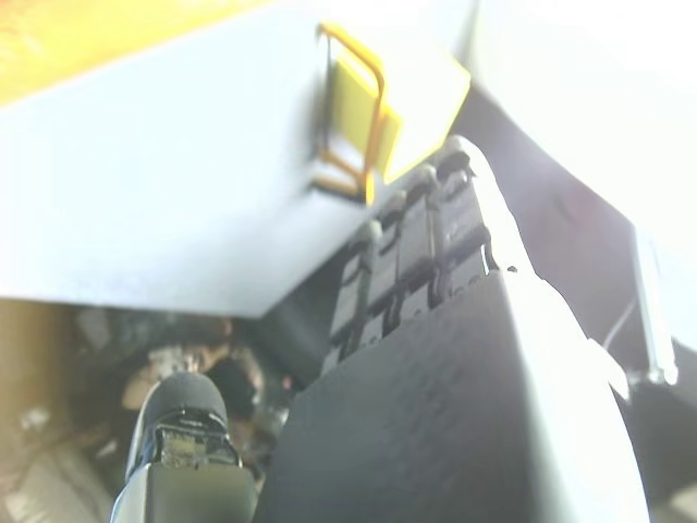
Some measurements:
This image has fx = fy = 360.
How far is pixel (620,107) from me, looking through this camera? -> 45.9 cm
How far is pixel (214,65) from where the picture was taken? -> 27.6 cm
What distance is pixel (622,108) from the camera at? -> 45.8 cm
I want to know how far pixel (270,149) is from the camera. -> 40.4 cm
